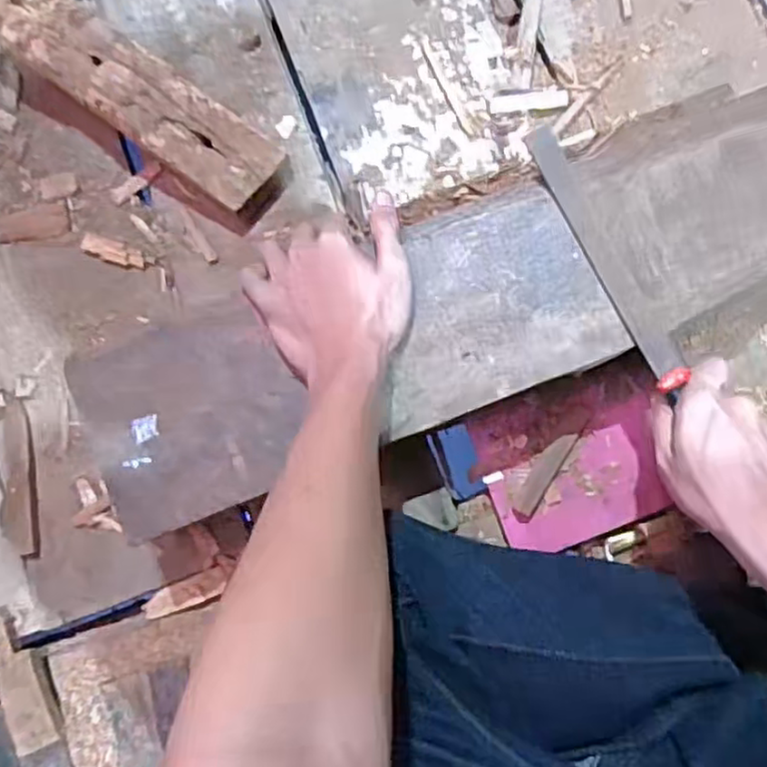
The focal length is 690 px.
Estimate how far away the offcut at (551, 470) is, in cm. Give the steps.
Endpoints: (584, 422), (522, 522)
Actual size ~ 9.4 cm
Size in pixels = sqrt((584 - 522)**2 + (522 - 422)**2) = 118 px
Distance from the camera = focal length * actual size / size in pixels = 690 * 9.4 / 118 = 55.0 cm
